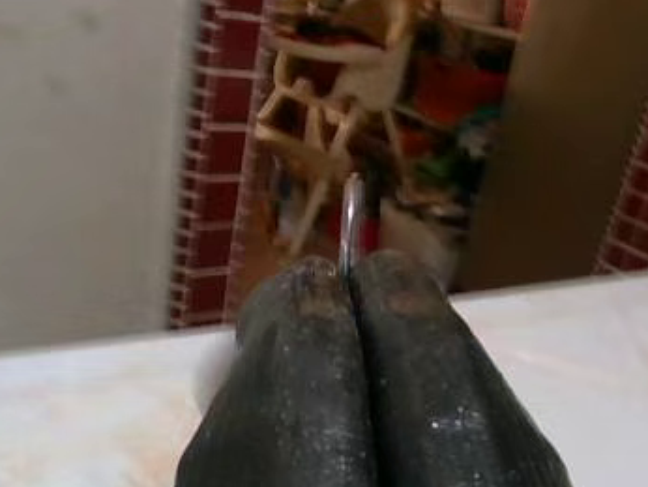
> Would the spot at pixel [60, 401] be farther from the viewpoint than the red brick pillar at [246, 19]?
no
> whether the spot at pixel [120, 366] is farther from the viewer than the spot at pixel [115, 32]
no
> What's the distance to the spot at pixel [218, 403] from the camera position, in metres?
Looks like 0.068m.
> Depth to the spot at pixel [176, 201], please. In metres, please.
Around 0.740m.
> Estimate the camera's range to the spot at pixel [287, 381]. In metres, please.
0.066m from the camera.
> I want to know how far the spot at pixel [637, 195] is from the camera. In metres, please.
It's about 1.280m away.
